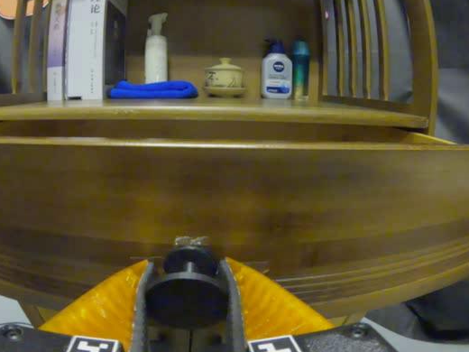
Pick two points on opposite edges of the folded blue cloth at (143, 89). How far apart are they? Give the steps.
Real span ≈ 14.2 cm
Opposite edges: (110, 89), (197, 89)
Span in pixels = 197 − 110 = 87 px
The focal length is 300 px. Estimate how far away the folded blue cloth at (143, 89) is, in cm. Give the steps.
Distance from the camera = focal length × real span / span in pixels = 300 × 14.2 / 87 = 49.0 cm
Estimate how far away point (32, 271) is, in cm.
15.6
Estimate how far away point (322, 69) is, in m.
0.559
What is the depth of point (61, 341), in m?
0.063
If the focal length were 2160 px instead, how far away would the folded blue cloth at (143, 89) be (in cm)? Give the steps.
Distance from the camera = focal length × real span / span in pixels = 2160 × 14.2 / 87 = 352.6 cm
